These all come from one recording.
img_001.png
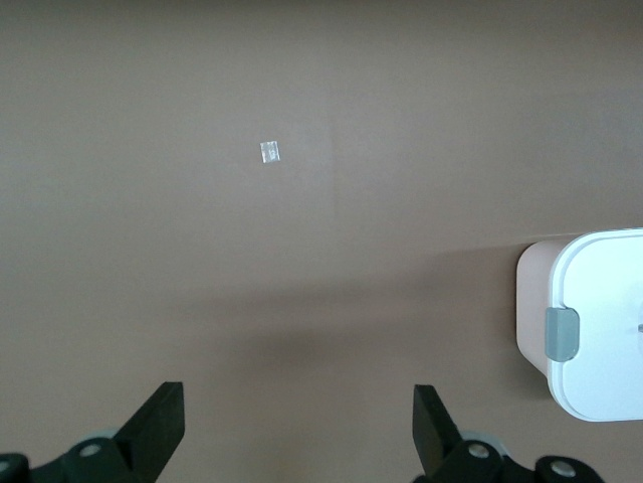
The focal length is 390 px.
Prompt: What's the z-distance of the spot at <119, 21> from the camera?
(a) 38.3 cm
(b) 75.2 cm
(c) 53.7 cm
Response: c

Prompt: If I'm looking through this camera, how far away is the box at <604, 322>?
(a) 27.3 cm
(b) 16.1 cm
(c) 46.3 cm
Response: c

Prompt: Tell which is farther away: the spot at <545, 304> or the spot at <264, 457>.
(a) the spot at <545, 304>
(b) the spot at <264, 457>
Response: b

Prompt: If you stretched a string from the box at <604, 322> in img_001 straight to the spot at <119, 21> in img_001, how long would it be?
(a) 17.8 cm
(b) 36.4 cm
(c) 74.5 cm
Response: c

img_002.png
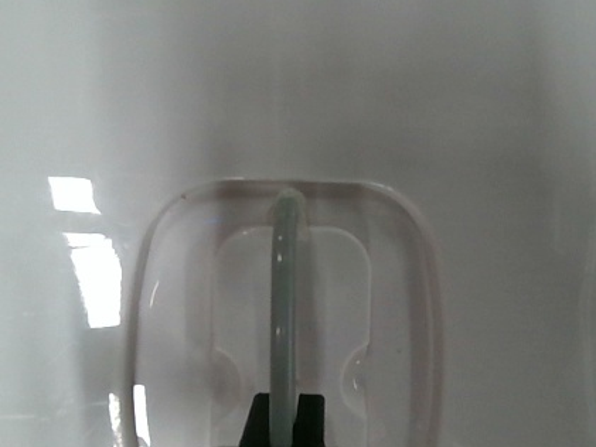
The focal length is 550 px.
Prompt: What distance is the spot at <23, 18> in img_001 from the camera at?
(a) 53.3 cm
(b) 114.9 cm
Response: a

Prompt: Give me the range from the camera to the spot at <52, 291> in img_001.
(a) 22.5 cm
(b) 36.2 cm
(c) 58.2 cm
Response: c

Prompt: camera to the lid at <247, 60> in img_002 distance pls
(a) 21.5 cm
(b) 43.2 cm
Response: a

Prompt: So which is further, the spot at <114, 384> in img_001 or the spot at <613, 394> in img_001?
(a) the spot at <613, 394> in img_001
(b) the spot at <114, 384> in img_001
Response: b

